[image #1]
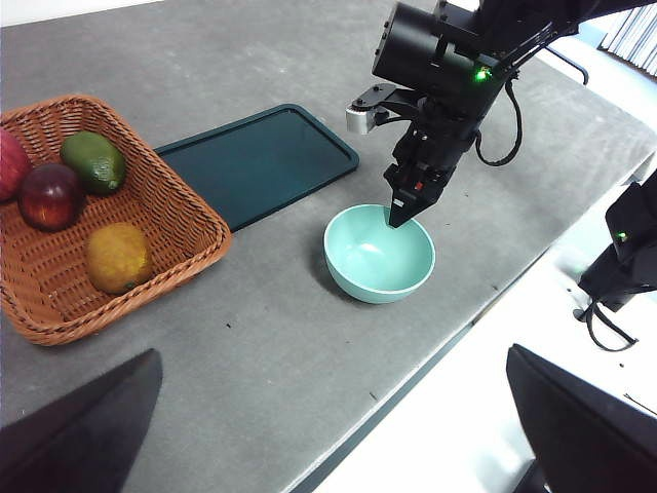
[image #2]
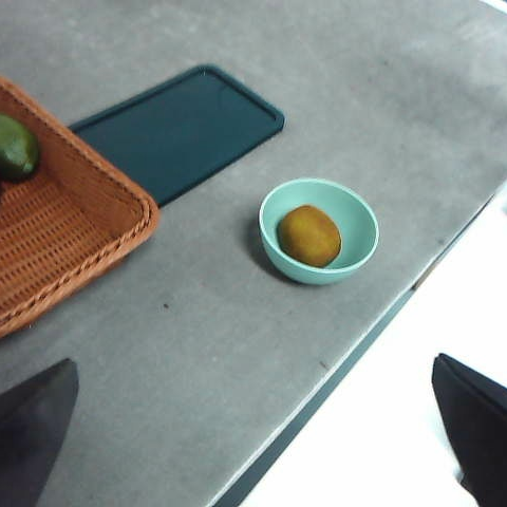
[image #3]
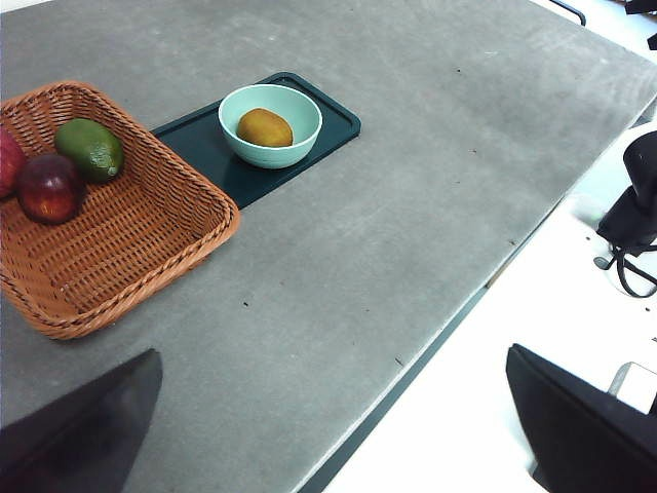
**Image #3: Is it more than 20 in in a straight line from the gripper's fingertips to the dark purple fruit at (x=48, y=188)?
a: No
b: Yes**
a

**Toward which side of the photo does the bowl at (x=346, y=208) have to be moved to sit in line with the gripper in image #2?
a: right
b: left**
b

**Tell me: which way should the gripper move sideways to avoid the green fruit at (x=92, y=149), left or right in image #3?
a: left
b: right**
b

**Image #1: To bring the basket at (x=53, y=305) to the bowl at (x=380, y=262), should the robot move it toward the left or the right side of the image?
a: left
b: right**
b

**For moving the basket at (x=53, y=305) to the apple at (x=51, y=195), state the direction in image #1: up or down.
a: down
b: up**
b

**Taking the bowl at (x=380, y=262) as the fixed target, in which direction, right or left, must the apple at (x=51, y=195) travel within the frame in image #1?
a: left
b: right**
b

